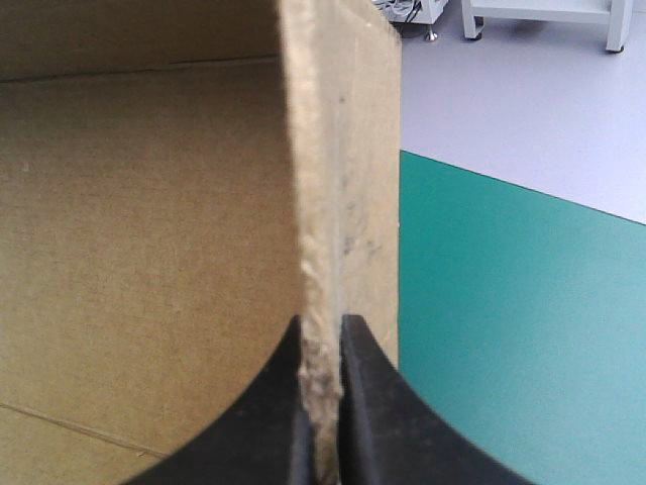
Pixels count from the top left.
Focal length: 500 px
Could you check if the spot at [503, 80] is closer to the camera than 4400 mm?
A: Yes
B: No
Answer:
A
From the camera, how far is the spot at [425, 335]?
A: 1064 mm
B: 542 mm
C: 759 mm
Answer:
B
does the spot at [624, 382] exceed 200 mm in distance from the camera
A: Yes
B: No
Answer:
A
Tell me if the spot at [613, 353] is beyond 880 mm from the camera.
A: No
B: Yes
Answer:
A
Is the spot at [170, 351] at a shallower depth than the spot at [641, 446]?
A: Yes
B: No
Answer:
A
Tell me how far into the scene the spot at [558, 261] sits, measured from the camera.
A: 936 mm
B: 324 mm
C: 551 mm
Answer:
C
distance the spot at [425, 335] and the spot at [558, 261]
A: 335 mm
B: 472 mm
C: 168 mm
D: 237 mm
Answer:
C
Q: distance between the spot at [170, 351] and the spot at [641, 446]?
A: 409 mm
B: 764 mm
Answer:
A
